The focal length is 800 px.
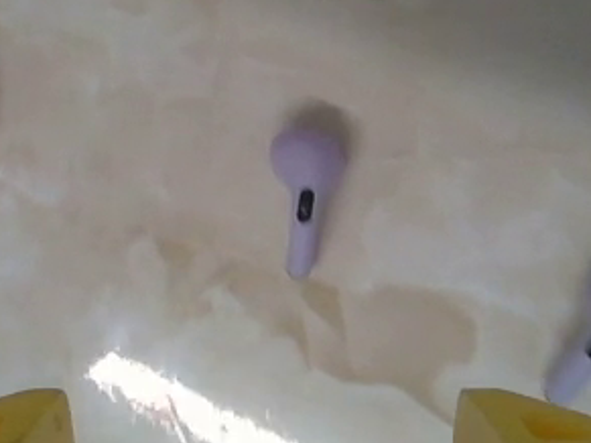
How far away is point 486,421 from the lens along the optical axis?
85 millimetres

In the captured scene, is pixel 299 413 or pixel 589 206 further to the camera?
pixel 299 413

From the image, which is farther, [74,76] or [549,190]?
[74,76]

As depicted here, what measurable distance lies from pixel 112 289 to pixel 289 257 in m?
0.049

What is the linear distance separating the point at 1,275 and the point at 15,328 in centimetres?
1.4

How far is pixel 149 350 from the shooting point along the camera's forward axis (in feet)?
0.650

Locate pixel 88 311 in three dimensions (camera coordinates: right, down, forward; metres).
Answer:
(-0.052, 0.022, 0.201)

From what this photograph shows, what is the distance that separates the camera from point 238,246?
0.615 ft

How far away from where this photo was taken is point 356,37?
0.172 metres

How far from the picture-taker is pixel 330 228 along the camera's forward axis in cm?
18.1

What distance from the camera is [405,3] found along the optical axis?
168 millimetres

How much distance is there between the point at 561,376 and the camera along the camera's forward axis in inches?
6.65

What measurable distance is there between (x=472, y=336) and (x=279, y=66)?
72 millimetres

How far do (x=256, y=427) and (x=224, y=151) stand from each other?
65mm

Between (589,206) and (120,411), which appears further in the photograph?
(120,411)

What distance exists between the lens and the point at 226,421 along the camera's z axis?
196mm

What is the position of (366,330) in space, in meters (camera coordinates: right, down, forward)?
(0.016, 0.024, 0.183)

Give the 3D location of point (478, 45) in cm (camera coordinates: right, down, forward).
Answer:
(3.8, -3.7, 16.6)

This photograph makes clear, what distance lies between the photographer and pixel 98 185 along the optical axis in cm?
19.5
